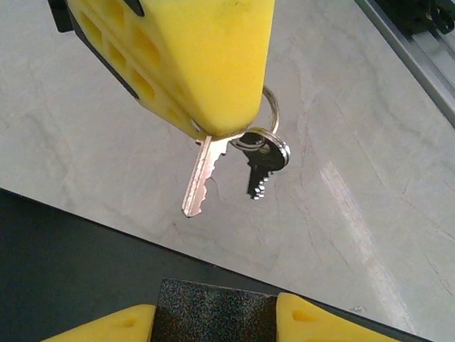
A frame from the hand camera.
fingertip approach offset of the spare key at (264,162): 0.034 meters
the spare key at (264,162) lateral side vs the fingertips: right
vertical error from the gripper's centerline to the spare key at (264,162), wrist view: 0.031 meters up
